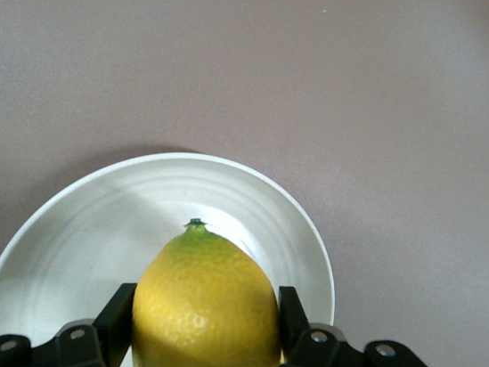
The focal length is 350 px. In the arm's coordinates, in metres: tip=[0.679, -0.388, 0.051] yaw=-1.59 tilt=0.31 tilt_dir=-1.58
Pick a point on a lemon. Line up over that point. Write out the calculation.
Lemon: at (204, 315)
Spot straight below the gripper: (208, 310)
Gap right in the image ≈ -0.011 m
Gap up in the image ≈ 0.018 m
Image right, in the arm's axes = (cos(yaw), sin(yaw)) = (cos(-1.59), sin(-1.59)) = (-0.019, -1.000)
Image up, in the arm's axes = (-sin(yaw), cos(yaw)) = (1.000, -0.019)
Move = gap right × image right + gap up × image up = -0.011 × (-0.019, -1.000) + 0.018 × (1.000, -0.019) = (0.018, 0.011) m
New position = tip + move = (0.679, -0.388) + (0.018, 0.011) = (0.697, -0.377) m
Distance to move = √(0.018² + 0.011²) = 0.021 m
Lined up before the move (within 0.02 m)? 0.021 ≥ 0.02, so no
